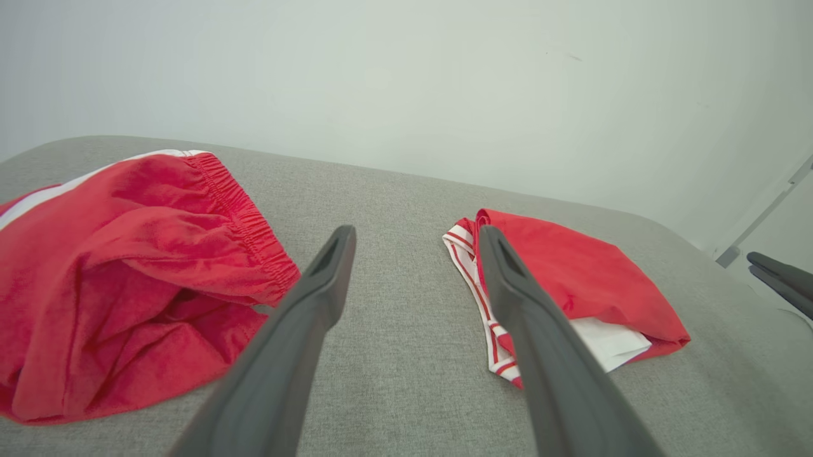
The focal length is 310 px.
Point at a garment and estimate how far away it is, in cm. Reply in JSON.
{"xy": [145, 258], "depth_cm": 12.6}
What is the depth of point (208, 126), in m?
0.48
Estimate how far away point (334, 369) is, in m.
0.19
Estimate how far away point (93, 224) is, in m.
0.13
